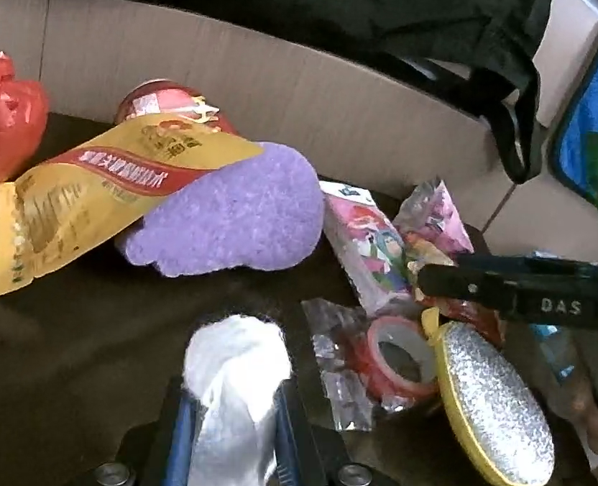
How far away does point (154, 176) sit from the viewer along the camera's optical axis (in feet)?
0.638

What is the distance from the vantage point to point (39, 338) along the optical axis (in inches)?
6.29

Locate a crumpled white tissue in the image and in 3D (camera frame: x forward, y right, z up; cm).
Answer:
[233,421], at (9.5, -1.4, -4.1)

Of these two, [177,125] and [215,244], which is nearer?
[215,244]

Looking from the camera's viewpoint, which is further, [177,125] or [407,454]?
[177,125]

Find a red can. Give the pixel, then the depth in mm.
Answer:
(157,101), 256 mm

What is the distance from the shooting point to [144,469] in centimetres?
7.2

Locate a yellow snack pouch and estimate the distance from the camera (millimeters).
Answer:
(100,205), 196 millimeters

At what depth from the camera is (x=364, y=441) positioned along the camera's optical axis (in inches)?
7.43

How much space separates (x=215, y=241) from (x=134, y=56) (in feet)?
0.595

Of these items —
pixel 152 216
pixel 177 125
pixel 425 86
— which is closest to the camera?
pixel 152 216

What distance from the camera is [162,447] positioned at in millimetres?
78

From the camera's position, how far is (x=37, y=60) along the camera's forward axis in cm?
27.7

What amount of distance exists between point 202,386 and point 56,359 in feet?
0.321

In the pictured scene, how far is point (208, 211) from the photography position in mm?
203

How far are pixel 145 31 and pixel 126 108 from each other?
0.076 meters

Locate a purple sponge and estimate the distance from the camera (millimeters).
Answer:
(229, 219), 210 millimeters

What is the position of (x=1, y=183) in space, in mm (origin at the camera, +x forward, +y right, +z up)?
(209, -167, 37)

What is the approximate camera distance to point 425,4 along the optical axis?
0.284 meters

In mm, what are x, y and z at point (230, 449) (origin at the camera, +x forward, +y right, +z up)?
(95, -15, -48)

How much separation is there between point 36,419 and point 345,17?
30.3cm

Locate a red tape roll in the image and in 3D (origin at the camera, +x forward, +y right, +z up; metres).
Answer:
(394, 364), at (0.219, 0.050, -0.061)
